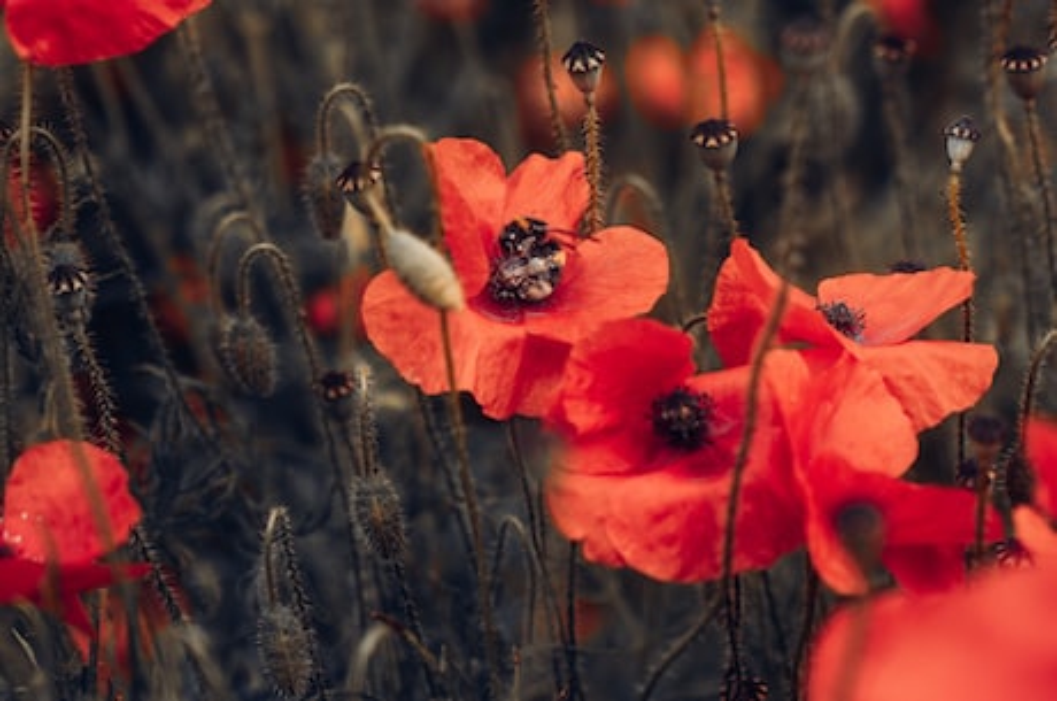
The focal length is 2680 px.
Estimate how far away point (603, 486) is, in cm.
53.6
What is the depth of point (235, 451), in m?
0.681
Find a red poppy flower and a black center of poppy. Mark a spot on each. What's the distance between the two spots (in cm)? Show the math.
Red poppy flower: at (513, 281), depth ≈ 58.3 cm
Black center of poppy: at (525, 263), depth ≈ 58.1 cm
Offset in the image plane ≈ 0.5 cm
Depth offset = 58.3 − 58.1 = 0.2 cm
Total distance = √(offset in the image plane² + depth offset²) = √(0.5² + 0.2²) = 0.5 cm
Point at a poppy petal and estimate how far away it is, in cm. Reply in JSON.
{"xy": [474, 352], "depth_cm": 55.5}
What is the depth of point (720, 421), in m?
0.554
